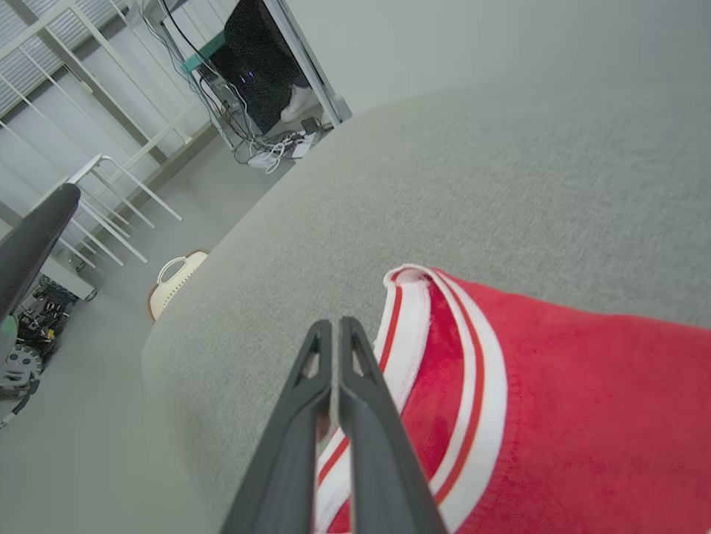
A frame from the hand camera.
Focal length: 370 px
Estimate the real-world distance between the spot at [598, 244] and the spot at [632, 332]. [centimeters] Number only.
7.0
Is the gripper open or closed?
Closed, or very nearly closed
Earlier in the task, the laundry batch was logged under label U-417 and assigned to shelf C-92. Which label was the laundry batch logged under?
U-417
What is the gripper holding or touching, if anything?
Possibly the striped edge of the red cloth
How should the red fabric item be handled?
Grip a folded edge gently and lift it slowly so the fabric doesn't snag or drag.
What's the spatial distance between the spot @ [595, 415] and the spot at [437, 237]? [centimeters] Number only.
16.6
Distance of the spot at [574, 471] from camera < 7cm?
No.
Of the two, the spot at [109, 142] and the spot @ [595, 415], which is closest to the camera?
spot @ [595, 415]
